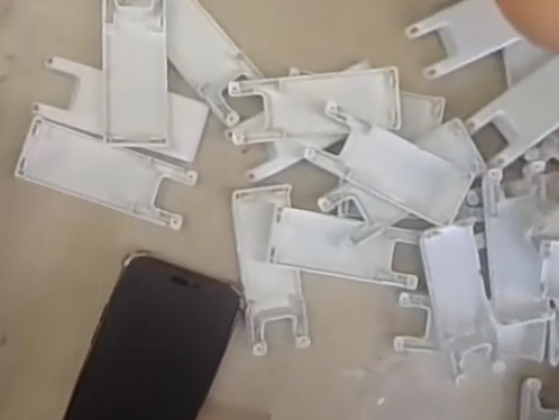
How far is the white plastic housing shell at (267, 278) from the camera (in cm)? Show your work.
Opposite edges: (244, 189), (265, 354)
True size ≈ 10.7 cm
Size in pixels = √((265 − 244)² + (354 − 189)²) = 166 px
Focal length ≈ 690 px
Depth = focal length × true size / size in pixels = 690 × 10.7 / 166 = 44.5 cm
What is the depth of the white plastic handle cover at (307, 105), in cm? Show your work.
Opposite edges: (229, 131), (400, 116)
True size ≈ 10.6 cm
Size in pixels = √((400 − 229)² + (131 − 116)²) = 172 px
Depth = focal length × true size / size in pixels = 690 × 10.6 / 172 = 42.5 cm
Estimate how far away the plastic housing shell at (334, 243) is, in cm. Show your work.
Opposite edges: (268, 247), (417, 275)
True size ≈ 9.9 cm
Size in pixels = √((417 − 268)² + (275 − 247)²) = 152 px
Depth = focal length × true size / size in pixels = 690 × 9.9 / 152 = 44.9 cm
